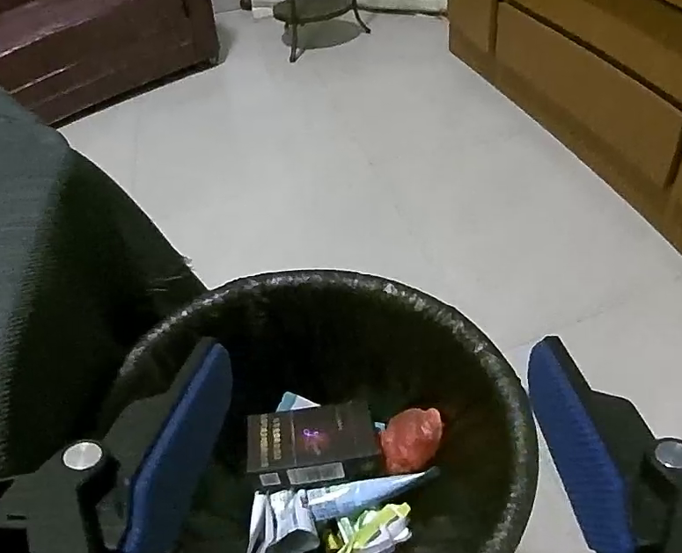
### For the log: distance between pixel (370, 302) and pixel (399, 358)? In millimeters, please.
The distance is about 43 mm.

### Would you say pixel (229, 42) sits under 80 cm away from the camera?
no

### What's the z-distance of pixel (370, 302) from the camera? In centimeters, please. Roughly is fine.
Close to 35 cm.

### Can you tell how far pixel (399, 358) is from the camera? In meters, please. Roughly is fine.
That's 0.36 m.

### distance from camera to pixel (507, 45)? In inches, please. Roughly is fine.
Approximately 51 in.

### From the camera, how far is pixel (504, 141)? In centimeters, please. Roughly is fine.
It's about 129 cm away.

